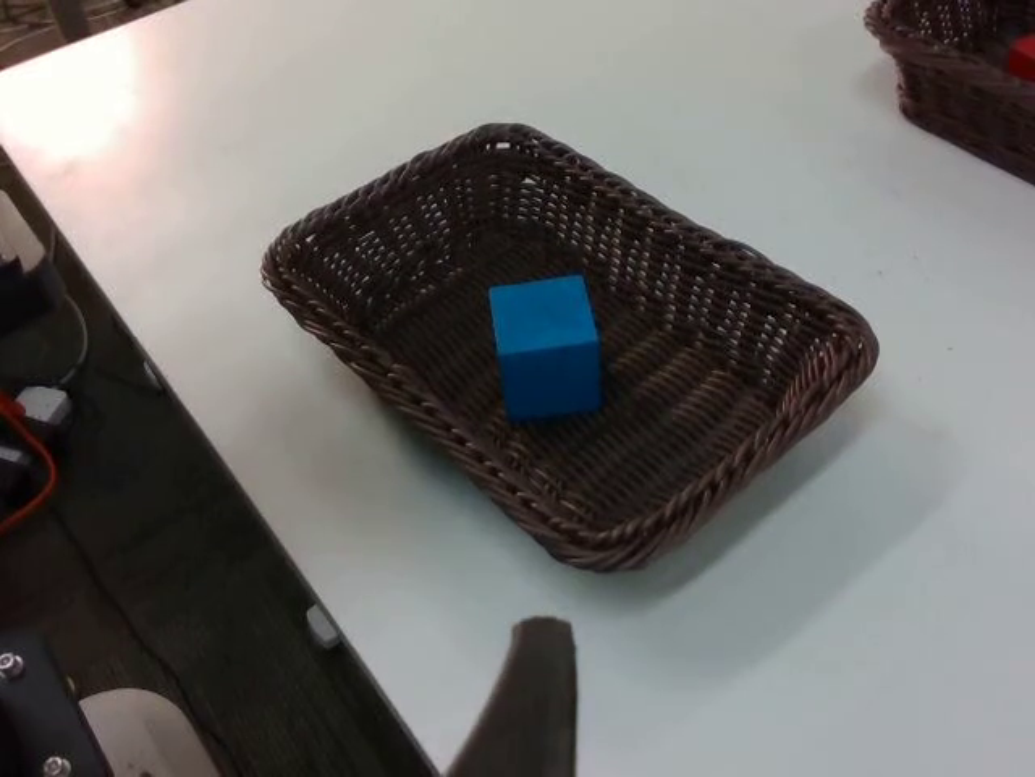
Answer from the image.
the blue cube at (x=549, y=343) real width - 51 mm.
